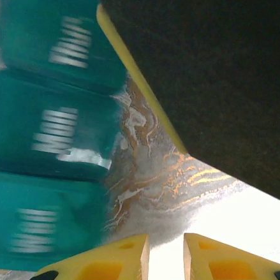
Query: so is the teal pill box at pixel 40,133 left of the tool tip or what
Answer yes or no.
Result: yes
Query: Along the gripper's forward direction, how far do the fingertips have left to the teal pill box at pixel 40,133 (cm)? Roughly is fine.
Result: 2 centimetres
